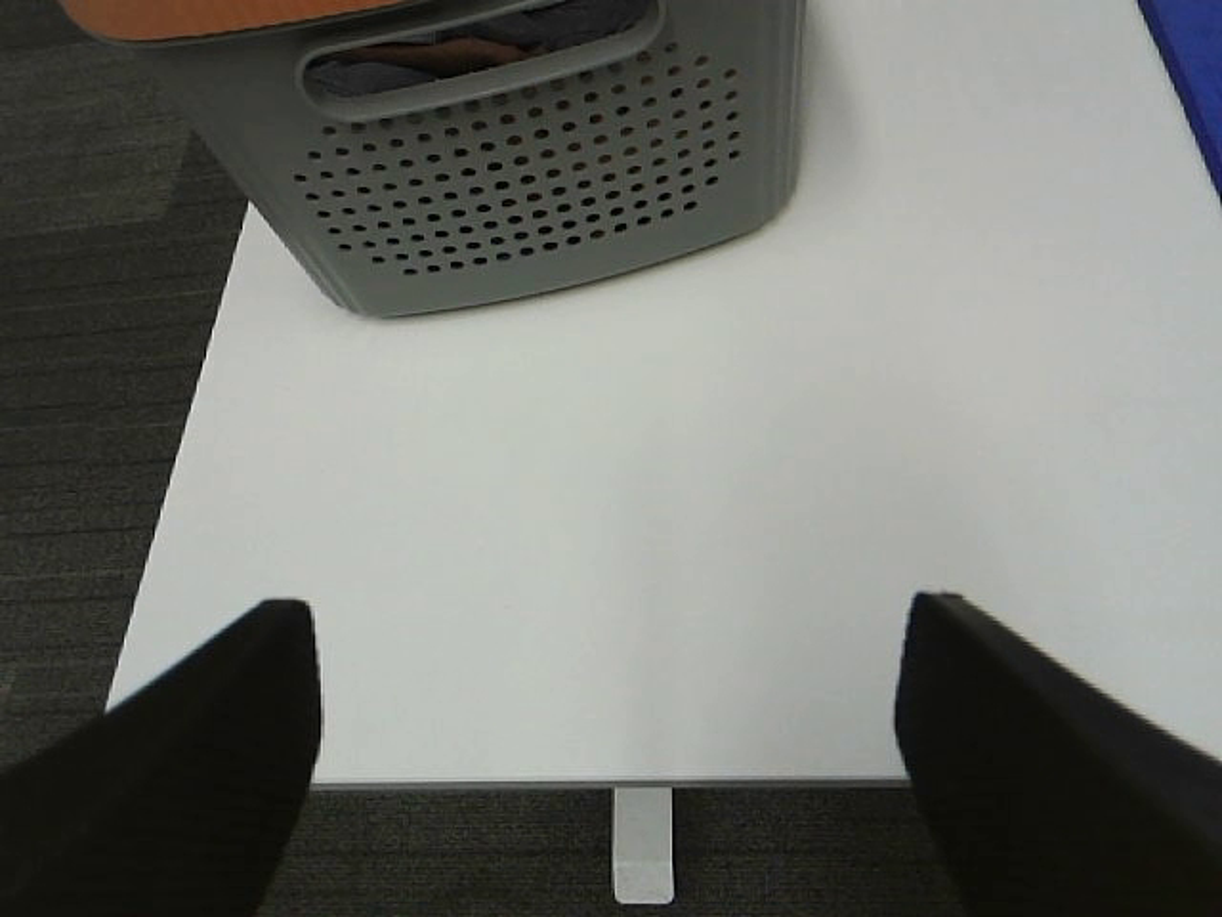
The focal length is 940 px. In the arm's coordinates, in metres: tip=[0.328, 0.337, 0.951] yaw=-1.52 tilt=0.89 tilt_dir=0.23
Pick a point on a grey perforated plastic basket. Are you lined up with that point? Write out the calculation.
Grey perforated plastic basket: pixel (617, 153)
Where the gripper would land, going straight down: (736, 835)
Offset right in the picture ≈ -0.024 m
Offset up in the picture ≈ 0.233 m
Picture right, in the arm's axes = (cos(yaw), sin(yaw)) = (cos(-1.52), sin(-1.52)) = (0.051, -0.999)
Picture up, in the arm's axes = (-sin(yaw), cos(yaw)) = (0.999, 0.051)
Move = offset right × picture right + offset up × picture up = -0.024 × (0.051, -0.999) + 0.233 × (0.999, 0.051) = (0.232, 0.036) m
Target = tip + move = (0.328, 0.337) + (0.232, 0.036) = (0.560, 0.373) m
Length of the move = √(0.232² + 0.036²) = 0.235 m
Lined up (within 0.02 m)? 0.235 ≥ 0.02, so no
